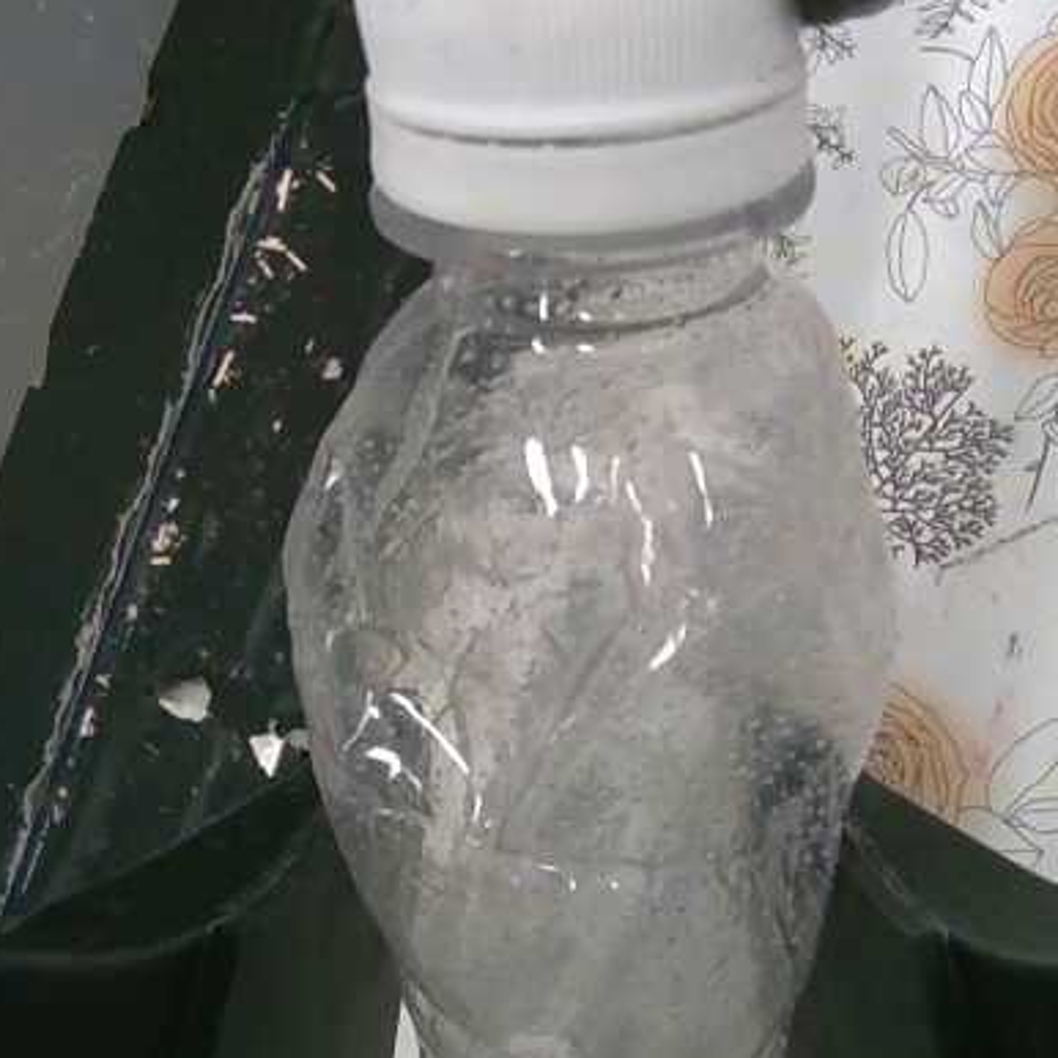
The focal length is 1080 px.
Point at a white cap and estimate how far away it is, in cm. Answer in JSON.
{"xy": [587, 69], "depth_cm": 6.4}
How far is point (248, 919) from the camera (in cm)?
7.4
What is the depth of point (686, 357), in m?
0.076
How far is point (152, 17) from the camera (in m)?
0.319
